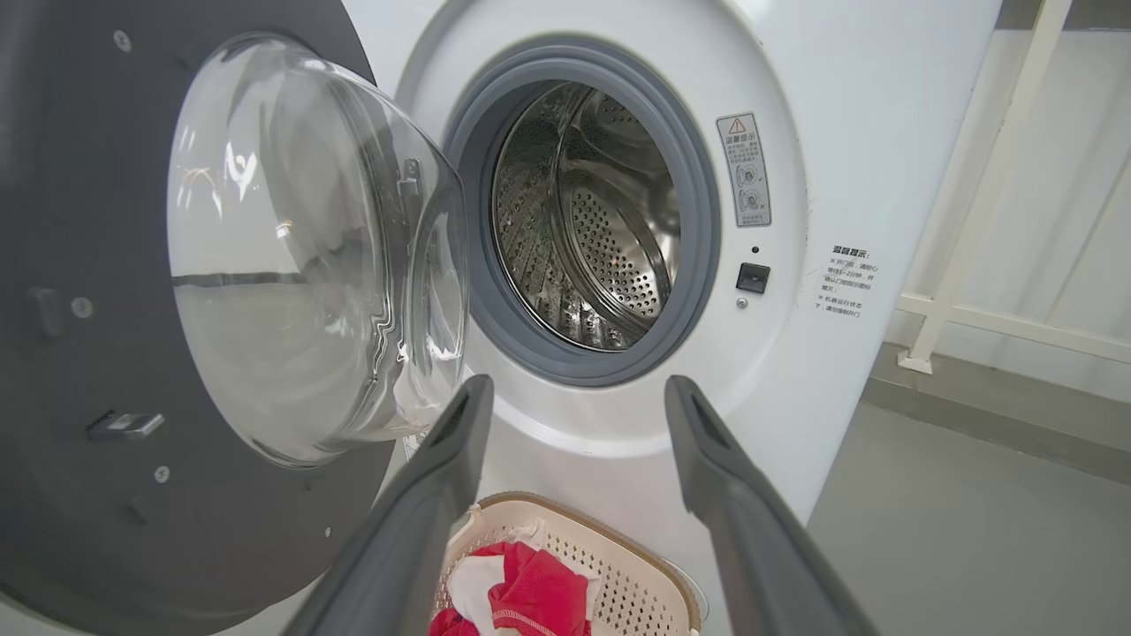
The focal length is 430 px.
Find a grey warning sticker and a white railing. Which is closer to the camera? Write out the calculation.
Grey warning sticker: pixel (747, 169), depth ≈ 32.3 cm
White railing: pixel (971, 220), depth ≈ 92.2 cm
Depths: 32.3 < 92.2
Closer: grey warning sticker
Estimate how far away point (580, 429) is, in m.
0.527
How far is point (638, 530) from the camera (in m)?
0.518
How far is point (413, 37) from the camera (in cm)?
44.4
